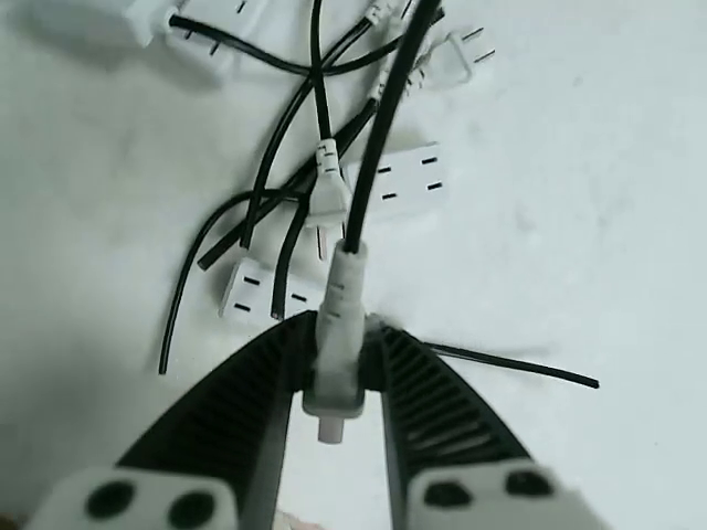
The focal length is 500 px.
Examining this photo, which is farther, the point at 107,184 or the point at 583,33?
the point at 583,33

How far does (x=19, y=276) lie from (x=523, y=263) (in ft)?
0.775

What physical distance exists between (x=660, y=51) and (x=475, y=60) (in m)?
0.109

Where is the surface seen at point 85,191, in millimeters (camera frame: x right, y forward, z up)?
(-116, 223, 30)

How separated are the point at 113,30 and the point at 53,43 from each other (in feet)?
0.086

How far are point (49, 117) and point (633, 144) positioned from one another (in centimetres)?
28.9

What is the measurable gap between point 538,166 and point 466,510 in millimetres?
223

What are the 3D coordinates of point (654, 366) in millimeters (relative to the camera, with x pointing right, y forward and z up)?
(165, 270, -58)

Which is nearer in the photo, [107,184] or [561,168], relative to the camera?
[107,184]

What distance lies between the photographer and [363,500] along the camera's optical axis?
243 mm

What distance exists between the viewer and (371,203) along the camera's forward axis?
0.226 m

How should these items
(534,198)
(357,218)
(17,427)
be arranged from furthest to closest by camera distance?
1. (534,198)
2. (17,427)
3. (357,218)

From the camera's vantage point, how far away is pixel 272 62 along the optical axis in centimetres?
23.3

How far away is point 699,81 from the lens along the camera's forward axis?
279mm

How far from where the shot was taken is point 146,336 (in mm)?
228

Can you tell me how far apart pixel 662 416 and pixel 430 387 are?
231 mm

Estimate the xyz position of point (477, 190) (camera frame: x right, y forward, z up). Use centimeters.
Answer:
(6.6, 25.5, 3.5)

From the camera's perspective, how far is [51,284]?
221mm

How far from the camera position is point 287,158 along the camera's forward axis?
0.784 feet

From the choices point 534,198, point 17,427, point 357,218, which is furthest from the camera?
point 534,198

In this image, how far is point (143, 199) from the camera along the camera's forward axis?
22.8cm

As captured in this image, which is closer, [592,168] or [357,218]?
[357,218]

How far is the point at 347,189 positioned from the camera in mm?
229
